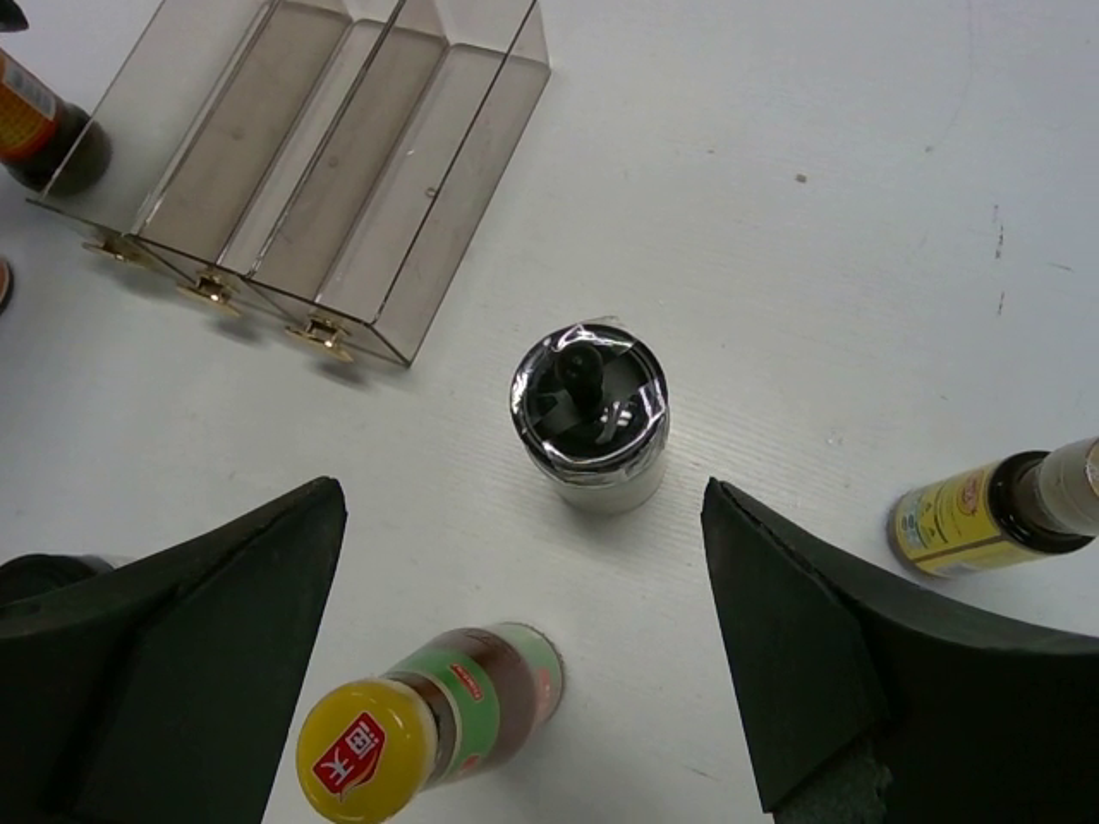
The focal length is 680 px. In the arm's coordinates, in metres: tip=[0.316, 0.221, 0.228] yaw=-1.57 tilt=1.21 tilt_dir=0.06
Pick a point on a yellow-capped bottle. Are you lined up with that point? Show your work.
Yellow-capped bottle: pixel (421, 730)
Going straight down, the gripper lands at: (603, 580)
Error right in the picture ~ -0.031 m
Error up in the picture ~ -0.052 m
Picture right, in the arm's axes = (cos(yaw), sin(yaw)) = (cos(-1.57), sin(-1.57)) = (0.001, -1.000)
Picture up, in the arm's axes = (-sin(yaw), cos(yaw)) = (1.000, 0.001)
Move = error right * picture right + error up * picture up = -0.031 * (0.001, -1.000) + (-0.052) * (1.000, 0.001) = (-0.052, 0.031) m
Goal = tip + move = (0.316, 0.221) + (-0.052, 0.031) = (0.264, 0.252) m
Length of the move = sqrt((-0.052)**2 + 0.031**2) = 0.061 m
Lined up (within 0.02 m)? 0.061 >= 0.02, so no
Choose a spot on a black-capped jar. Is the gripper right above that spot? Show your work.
Black-capped jar: pixel (591, 418)
Going straight down, the gripper lands at: (603, 580)
Error right in the picture ~ 0.006 m
Error up in the picture ~ 0.050 m
Picture right, in the arm's axes = (cos(yaw), sin(yaw)) = (cos(-1.57), sin(-1.57)) = (0.001, -1.000)
Picture up, in the arm's axes = (-sin(yaw), cos(yaw)) = (1.000, 0.001)
Move = error right * picture right + error up * picture up = 0.006 * (0.001, -1.000) + 0.050 * (1.000, 0.001) = (0.050, -0.006) m
Goal = tip + move = (0.316, 0.221) + (0.050, -0.006) = (0.366, 0.215) m
Length of the move = sqrt(0.050**2 + (-0.006)**2) = 0.050 m
Lined up (within 0.02 m)? 0.050 >= 0.02, so no
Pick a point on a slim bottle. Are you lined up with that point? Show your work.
Slim bottle: pixel (988, 514)
Going straight down, the gripper lands at: (603, 580)
Error right in the picture ~ 0.147 m
Error up in the picture ~ 0.013 m
Picture right, in the arm's axes = (cos(yaw), sin(yaw)) = (cos(-1.57), sin(-1.57)) = (0.001, -1.000)
Picture up, in the arm's axes = (-sin(yaw), cos(yaw)) = (1.000, 0.001)
Move = error right * picture right + error up * picture up = 0.147 * (0.001, -1.000) + 0.013 * (1.000, 0.001) = (0.013, -0.147) m
Goal = tip + move = (0.316, 0.221) + (0.013, -0.147) = (0.329, 0.074) m
Length of the move = sqrt(0.013**2 + (-0.147)**2) = 0.148 m
Lined up (within 0.02 m)? 0.148 >= 0.02, so no
